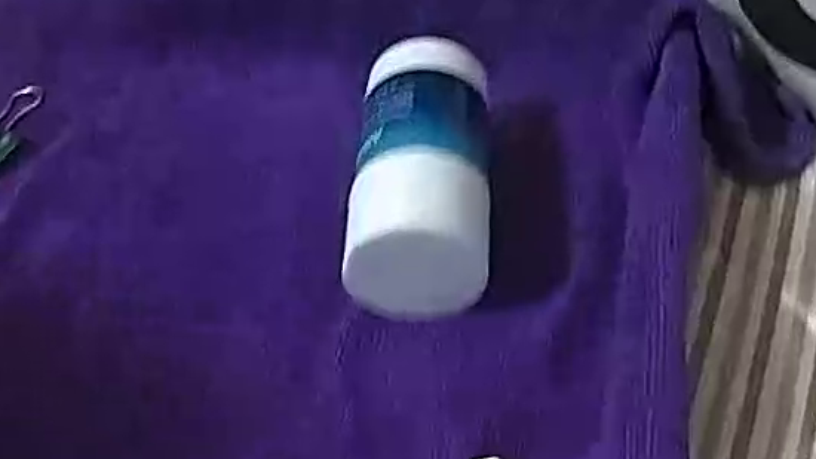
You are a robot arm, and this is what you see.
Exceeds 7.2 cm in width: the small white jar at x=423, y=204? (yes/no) no
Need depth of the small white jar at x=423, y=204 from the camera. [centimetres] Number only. 21.3
